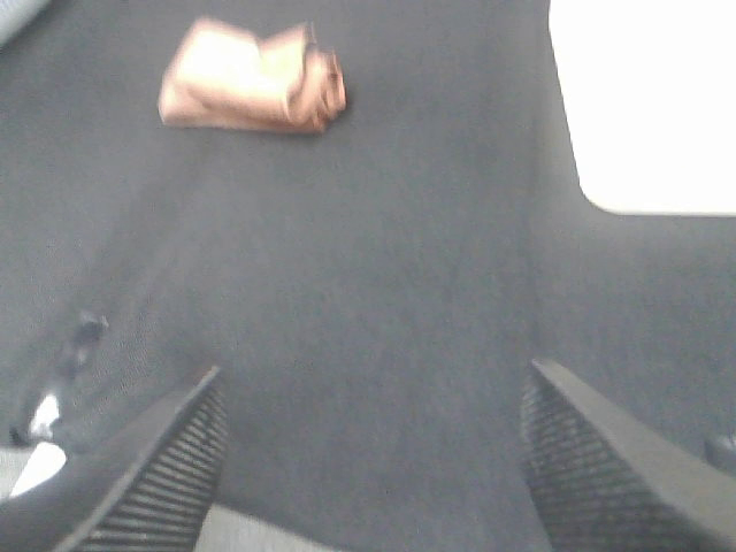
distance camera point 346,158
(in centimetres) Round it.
Depth: 55 centimetres.
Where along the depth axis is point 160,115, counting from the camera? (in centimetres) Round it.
Somewhere near 60 centimetres.
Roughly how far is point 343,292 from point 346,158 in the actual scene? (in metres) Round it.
approx 0.15 metres
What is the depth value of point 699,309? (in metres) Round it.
Around 0.42 metres.
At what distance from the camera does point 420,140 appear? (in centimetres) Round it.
Close to 55 centimetres.
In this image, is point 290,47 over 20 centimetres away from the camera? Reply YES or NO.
YES
